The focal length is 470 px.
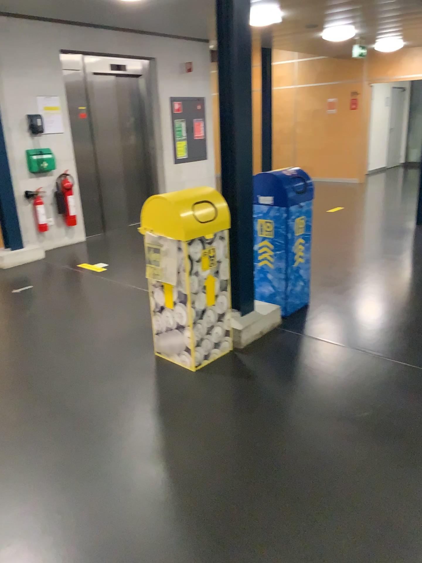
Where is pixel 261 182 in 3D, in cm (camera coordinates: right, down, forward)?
(37, -67, 340)

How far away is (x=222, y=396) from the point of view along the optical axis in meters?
2.58

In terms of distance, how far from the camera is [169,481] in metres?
1.98

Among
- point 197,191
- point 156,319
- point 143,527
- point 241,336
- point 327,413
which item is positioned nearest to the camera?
point 143,527

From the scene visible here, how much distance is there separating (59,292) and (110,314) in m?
0.79

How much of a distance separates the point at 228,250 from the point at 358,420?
1.36 m

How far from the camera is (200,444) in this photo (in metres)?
2.20

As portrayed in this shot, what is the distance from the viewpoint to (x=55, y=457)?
7.05 ft

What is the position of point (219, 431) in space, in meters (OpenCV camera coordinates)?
(0.05, 0.76, 2.29)

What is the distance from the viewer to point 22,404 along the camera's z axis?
8.43 ft

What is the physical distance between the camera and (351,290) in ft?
13.1

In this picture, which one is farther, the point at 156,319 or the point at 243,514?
the point at 156,319

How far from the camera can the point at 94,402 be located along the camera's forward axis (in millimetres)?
2561

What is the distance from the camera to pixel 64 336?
338 centimetres

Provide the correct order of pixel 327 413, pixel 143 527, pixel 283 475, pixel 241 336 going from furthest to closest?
pixel 241 336 > pixel 327 413 > pixel 283 475 > pixel 143 527

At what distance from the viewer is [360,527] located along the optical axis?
67.4 inches

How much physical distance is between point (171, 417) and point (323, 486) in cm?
83

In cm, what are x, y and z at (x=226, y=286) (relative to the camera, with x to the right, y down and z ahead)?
(10, 7, 298)

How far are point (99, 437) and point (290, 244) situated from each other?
1.91 m

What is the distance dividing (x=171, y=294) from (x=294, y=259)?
105 centimetres

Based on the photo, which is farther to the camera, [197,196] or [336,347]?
[336,347]

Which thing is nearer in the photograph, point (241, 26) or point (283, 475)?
point (283, 475)

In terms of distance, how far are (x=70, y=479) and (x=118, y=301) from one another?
2.10m
